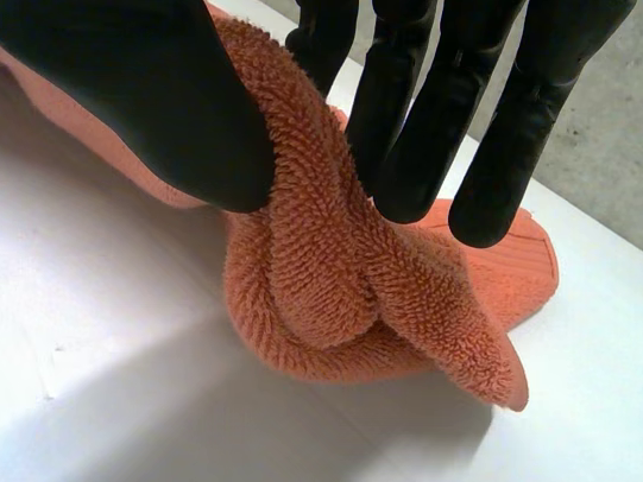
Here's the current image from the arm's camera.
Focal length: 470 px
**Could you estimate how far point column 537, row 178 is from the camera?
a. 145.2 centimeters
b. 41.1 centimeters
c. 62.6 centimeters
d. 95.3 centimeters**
c.

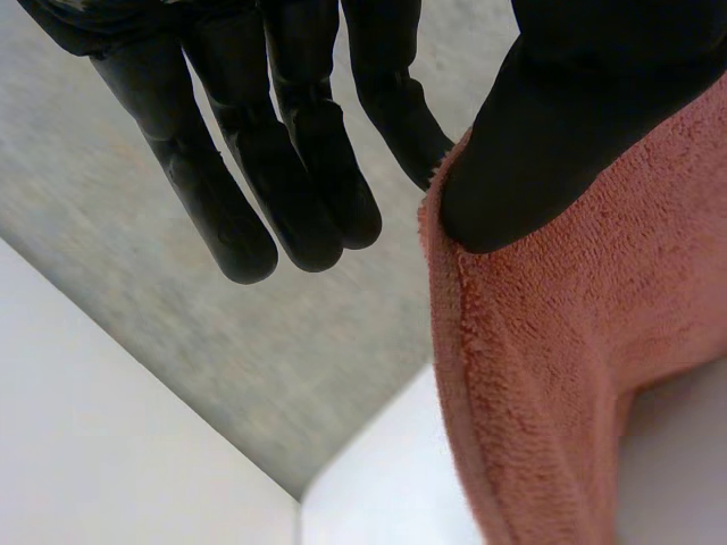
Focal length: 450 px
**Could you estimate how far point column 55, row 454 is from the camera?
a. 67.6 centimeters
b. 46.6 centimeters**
b.

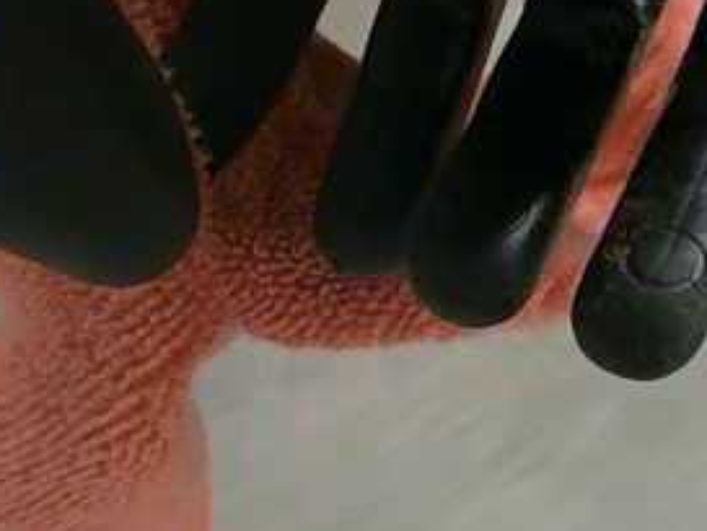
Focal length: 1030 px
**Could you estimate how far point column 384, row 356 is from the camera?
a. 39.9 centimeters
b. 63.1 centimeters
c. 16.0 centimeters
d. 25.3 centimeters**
b.

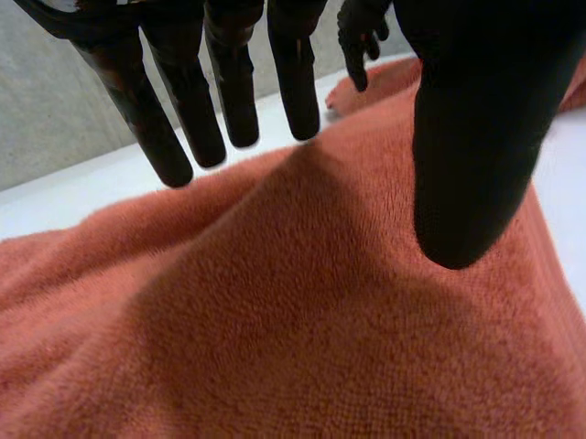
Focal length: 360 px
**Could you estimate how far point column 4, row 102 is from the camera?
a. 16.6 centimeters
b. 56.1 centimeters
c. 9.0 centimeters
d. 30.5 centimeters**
b.

